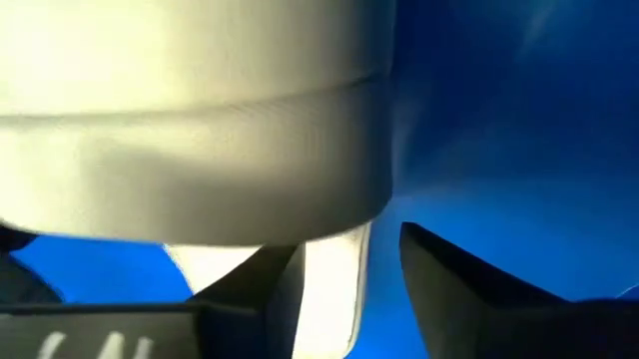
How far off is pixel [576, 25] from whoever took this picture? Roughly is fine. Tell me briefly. Approximately 90 mm.
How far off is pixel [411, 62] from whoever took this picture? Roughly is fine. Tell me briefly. Approximately 106 mm.
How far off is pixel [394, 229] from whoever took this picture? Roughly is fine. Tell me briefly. Approximately 148 mm.
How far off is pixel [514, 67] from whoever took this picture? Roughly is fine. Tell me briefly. Approximately 99 mm.
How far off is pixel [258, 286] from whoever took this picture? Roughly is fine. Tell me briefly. Approximately 65 mm.
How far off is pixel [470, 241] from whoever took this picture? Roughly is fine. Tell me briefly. Approximately 141 mm.
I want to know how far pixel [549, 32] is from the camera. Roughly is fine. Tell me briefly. 92 mm, roughly.
